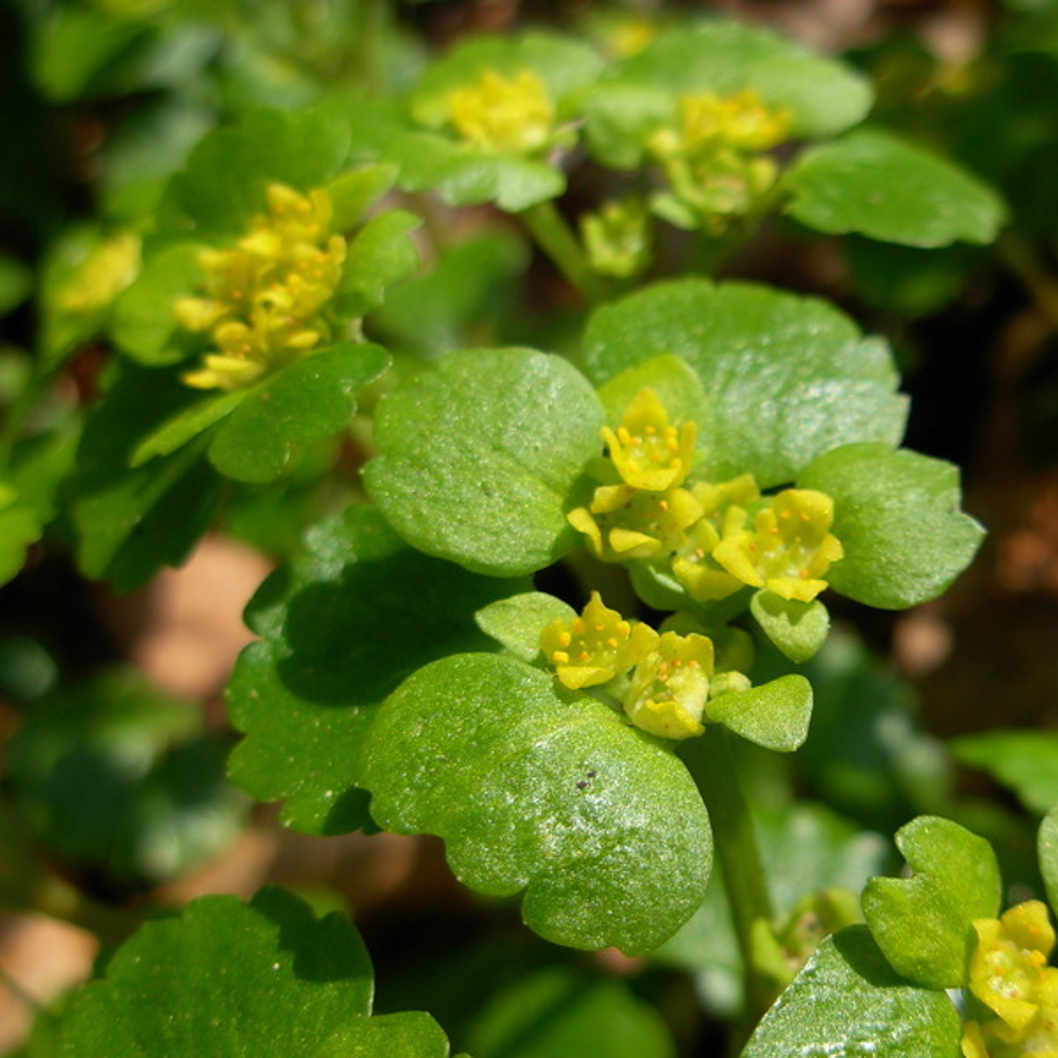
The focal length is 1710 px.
### The green stem at (737, 868) width?
Around 2 millimetres.

### distance from the green stem at (737, 868) to the flower cluster at (702, 517)?
Around 19 millimetres.

### Along its longest axis, how long is the green leaf at (543, 799)?
Around 16 millimetres.

### Where along the depth axis is the flower cluster at (702, 517), counting from the camera?
Around 83 millimetres.

